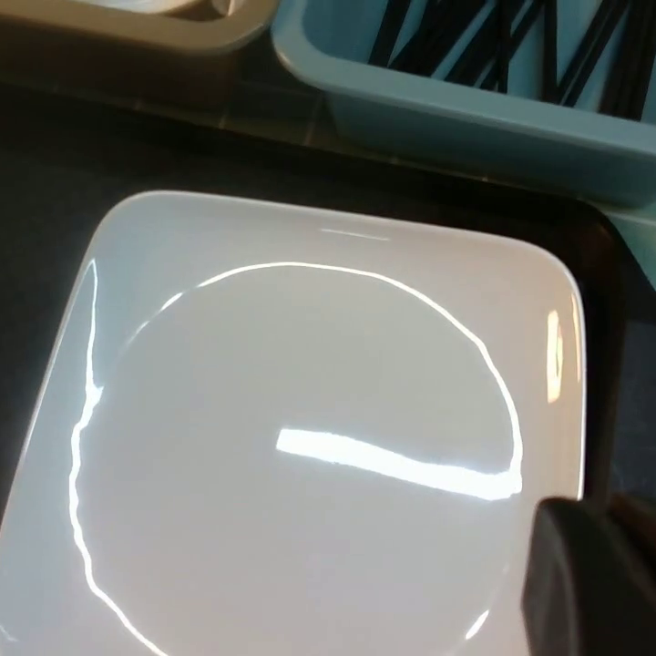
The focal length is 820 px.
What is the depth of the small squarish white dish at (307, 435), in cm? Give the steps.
Actual span ≈ 24.6 cm
Edge pixels: (32, 423), (583, 423)
Apparent span = 583 - 32 = 551 px
Depth = focal length * actual span / apparent span = 820 * 24.6 / 551 = 36.6 cm
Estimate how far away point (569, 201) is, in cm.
41.0
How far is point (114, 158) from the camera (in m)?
0.43
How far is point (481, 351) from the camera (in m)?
0.38
